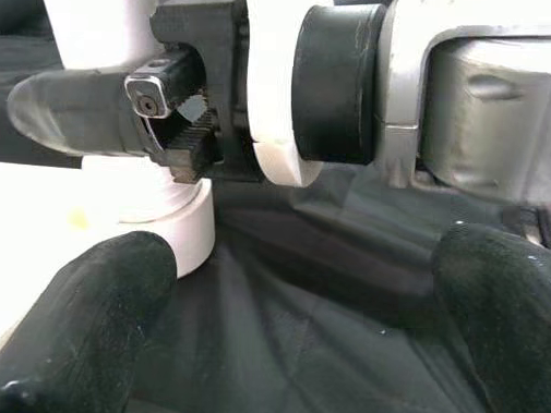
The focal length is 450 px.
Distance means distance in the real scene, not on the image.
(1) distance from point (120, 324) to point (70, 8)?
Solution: roughly 10.2cm
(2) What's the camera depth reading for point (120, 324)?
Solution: That's 6.9cm.
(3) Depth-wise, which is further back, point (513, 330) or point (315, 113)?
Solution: My answer is point (315, 113).
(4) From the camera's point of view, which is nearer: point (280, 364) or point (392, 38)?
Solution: It's point (392, 38).
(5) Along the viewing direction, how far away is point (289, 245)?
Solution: Roughly 21.8cm from the viewpoint.
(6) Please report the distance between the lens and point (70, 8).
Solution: It's about 12.8cm away.
